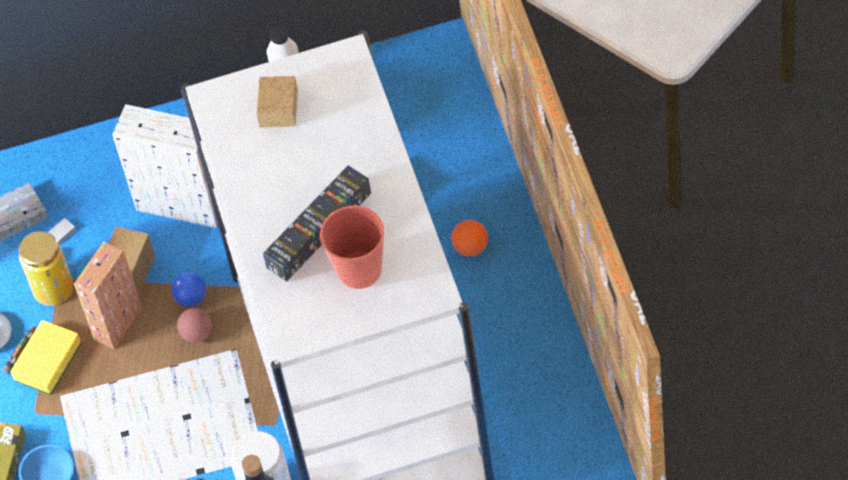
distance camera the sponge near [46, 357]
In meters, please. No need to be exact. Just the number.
4.9
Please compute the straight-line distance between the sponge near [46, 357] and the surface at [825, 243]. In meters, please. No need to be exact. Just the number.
1.8
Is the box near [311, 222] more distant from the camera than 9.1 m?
No.
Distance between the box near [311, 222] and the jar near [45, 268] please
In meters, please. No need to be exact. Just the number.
0.7
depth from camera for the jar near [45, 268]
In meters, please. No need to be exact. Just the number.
4.9
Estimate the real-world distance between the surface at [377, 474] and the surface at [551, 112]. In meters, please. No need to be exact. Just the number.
0.6
